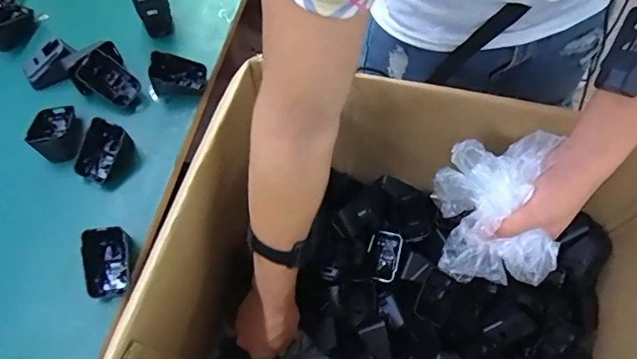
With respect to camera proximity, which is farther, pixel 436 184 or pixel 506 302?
pixel 506 302

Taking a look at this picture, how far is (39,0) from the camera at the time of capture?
2.156 ft

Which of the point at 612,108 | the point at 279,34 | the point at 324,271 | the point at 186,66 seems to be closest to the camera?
the point at 279,34

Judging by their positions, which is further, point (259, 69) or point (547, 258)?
point (259, 69)

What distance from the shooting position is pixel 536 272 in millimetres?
431

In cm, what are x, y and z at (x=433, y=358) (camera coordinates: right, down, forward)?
(14.5, 22.6, 56.2)

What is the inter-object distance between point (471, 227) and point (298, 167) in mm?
197

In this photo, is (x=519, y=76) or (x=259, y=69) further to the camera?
(x=519, y=76)

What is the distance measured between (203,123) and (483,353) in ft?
1.508

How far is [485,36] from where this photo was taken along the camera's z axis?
1.689 ft

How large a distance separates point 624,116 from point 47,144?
593mm

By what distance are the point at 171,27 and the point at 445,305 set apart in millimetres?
535

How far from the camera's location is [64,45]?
1.853 ft

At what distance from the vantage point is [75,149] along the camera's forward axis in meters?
0.523

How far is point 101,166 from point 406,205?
0.413 m

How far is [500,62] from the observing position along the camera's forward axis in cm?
56.6

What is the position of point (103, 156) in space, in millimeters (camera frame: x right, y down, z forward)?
(-256, -27, 521)

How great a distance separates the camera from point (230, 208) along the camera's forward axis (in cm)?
55.7

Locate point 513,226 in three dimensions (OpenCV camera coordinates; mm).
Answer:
(188, 45, 430)

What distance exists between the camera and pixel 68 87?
568mm

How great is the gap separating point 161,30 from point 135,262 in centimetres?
32.5

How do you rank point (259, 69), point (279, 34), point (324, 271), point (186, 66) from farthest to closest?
point (324, 271) → point (186, 66) → point (259, 69) → point (279, 34)

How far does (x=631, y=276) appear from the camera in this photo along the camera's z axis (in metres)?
0.553
